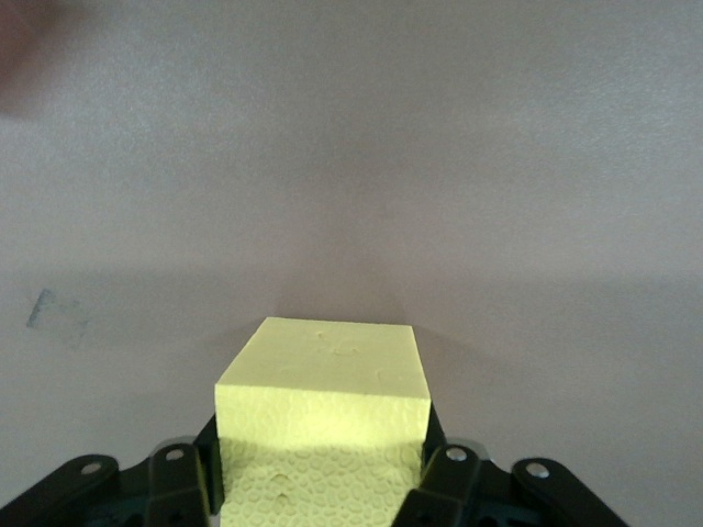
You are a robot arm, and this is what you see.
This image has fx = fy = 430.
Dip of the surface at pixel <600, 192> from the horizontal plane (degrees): 0
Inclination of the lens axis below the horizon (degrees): 82
